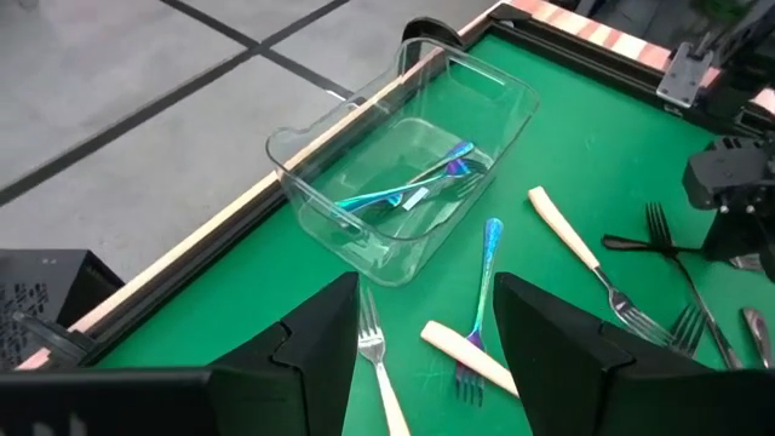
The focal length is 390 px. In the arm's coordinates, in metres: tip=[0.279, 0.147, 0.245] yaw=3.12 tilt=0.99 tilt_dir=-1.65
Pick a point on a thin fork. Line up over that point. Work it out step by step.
Thin fork: at (687, 328)
Where the gripper would land: (379, 434)
Offset right in the image ~ 0.301 m
Offset up in the image ~ 0.094 m
Image right, in the arm's axes = (cos(yaw), sin(yaw)) = (cos(3.12), sin(3.12)) = (-1.000, 0.022)
Image up, in the arm's axes = (-sin(yaw), cos(yaw)) = (-0.022, -1.000)
Move = offset right * image right + offset up * image up = 0.301 * (-1.000, 0.022) + 0.094 * (-0.022, -1.000) = (-0.303, -0.087) m
New position = tip + move = (0.279, 0.147) + (-0.303, -0.087) = (-0.024, 0.060) m
Length of the move = sqrt((-0.303)**2 + (-0.087)**2) = 0.315 m
Lined up already (within 0.02 m)? 0.315 >= 0.02, so no
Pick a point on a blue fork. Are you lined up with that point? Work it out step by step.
Blue fork: at (469, 382)
Where the gripper would land: (379, 434)
Offset right in the image ~ 0.076 m
Offset up in the image ~ 0.041 m
Image right, in the arm's axes = (cos(yaw), sin(yaw)) = (cos(3.12), sin(3.12)) = (-1.000, 0.022)
Image up, in the arm's axes = (-sin(yaw), cos(yaw)) = (-0.022, -1.000)
Move = offset right * image right + offset up * image up = 0.076 * (-1.000, 0.022) + 0.041 * (-0.022, -1.000) = (-0.077, -0.039) m
New position = tip + move = (0.279, 0.147) + (-0.077, -0.039) = (0.202, 0.108) m
Length of the move = sqrt((-0.077)**2 + (-0.039)**2) = 0.086 m
Lined up (within 0.02 m)? 0.086 >= 0.02, so no
